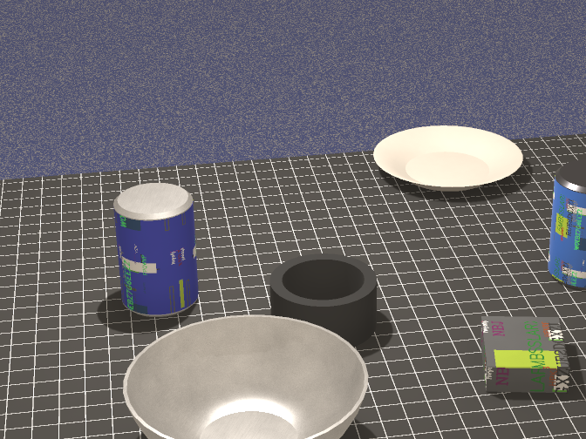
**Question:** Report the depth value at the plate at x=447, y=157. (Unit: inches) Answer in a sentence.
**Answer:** The distance from the camera to the plate at x=447, y=157 is 62.5 in.

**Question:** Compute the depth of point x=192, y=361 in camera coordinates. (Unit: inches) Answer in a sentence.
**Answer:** The distance between the lens and point x=192, y=361 is 45.2 in.

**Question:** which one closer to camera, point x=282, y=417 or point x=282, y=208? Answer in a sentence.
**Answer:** Of point x=282, y=208 and point x=282, y=417, the one nearer the lens is point x=282, y=417.

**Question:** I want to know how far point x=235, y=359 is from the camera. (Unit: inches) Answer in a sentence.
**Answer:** Seen from the camera, point x=235, y=359 lies at a depth of 45.7 in.

